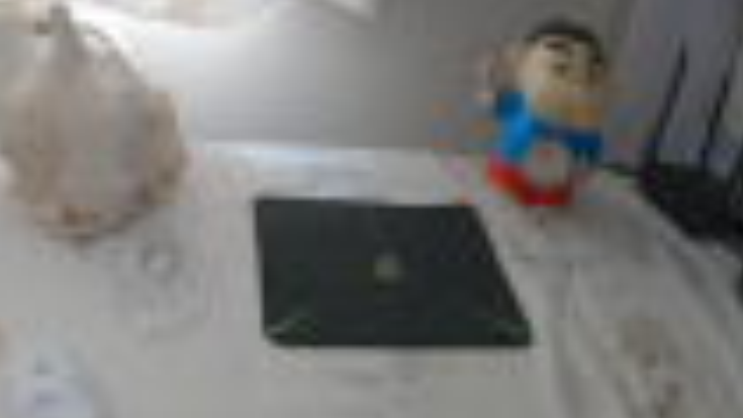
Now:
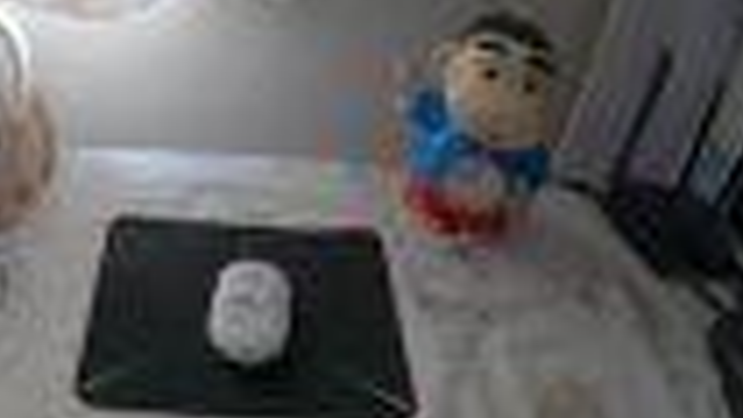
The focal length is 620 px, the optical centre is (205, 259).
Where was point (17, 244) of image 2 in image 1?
[174, 220]
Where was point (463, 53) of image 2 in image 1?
[534, 53]
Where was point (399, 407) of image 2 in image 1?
[522, 335]
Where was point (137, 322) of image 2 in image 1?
[301, 279]
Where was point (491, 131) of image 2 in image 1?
[564, 114]
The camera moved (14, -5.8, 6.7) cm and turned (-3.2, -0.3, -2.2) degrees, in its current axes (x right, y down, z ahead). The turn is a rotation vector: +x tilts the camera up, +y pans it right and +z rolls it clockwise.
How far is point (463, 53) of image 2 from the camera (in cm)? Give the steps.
In image 1: (534, 53)
Lens distortion: too large to triangulate
Estimated depth ≈ 49.2 cm
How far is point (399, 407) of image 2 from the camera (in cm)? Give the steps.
In image 1: (522, 335)
Lens distortion: too large to triangulate
Estimated depth ≈ 43.6 cm
